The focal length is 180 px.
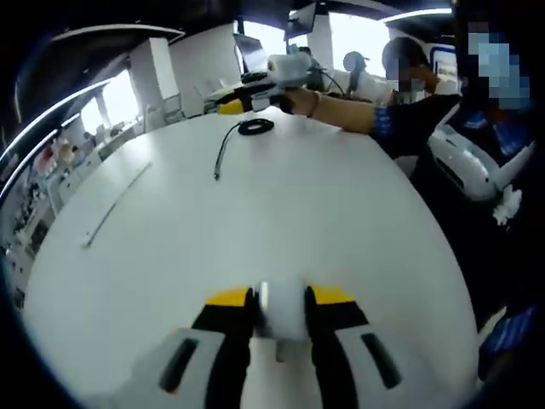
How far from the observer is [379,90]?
1.425m

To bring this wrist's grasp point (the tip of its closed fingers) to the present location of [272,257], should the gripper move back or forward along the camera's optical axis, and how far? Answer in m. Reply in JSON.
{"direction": "forward", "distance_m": 0.046}

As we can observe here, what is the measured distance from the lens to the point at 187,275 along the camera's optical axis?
0.526 feet

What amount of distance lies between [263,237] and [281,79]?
281 mm

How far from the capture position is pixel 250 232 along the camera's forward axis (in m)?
0.197

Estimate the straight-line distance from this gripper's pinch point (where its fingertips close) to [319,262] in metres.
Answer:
0.056

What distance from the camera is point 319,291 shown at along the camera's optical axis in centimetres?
9.7

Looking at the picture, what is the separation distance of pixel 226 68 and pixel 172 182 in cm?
499.0

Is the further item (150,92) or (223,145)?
(150,92)

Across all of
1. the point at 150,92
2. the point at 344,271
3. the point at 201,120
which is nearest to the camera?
the point at 344,271

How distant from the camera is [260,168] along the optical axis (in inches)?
11.74

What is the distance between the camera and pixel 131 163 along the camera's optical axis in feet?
1.499

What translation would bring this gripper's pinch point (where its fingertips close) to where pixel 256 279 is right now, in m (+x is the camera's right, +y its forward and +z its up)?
(-0.016, 0.030, -0.018)

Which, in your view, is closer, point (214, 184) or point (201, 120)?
point (214, 184)

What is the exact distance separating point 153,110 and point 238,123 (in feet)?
11.955

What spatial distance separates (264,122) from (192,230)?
0.376 m

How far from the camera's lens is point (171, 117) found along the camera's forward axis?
2.758 m

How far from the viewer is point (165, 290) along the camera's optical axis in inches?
5.73

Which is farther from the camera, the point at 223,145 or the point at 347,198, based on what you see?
the point at 223,145

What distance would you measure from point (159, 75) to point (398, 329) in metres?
4.791

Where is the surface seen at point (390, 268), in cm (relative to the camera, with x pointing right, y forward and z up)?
(10.9, 14.0, -6.2)

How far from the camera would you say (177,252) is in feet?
0.602

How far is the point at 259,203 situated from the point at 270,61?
11.16 inches

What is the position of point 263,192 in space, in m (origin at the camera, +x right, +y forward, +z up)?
(-0.018, 0.247, 0.015)

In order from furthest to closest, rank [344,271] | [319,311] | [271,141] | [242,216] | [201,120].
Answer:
[201,120]
[271,141]
[242,216]
[344,271]
[319,311]

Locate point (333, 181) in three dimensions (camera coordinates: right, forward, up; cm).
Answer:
(8.1, 24.9, 3.2)

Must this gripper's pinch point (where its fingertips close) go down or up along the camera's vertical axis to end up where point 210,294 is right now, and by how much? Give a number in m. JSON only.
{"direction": "down", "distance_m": 0.033}
